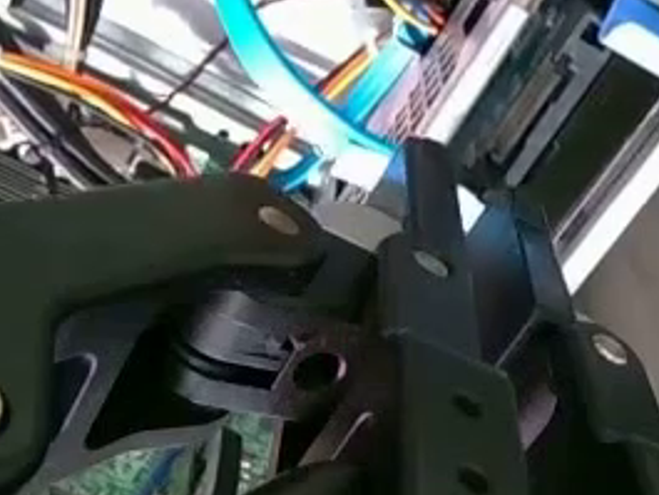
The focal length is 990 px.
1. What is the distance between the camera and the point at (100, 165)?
about 282 mm
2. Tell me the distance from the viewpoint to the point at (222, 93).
about 350 mm
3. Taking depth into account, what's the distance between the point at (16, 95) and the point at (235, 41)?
about 110 mm
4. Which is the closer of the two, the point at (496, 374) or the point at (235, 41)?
the point at (496, 374)
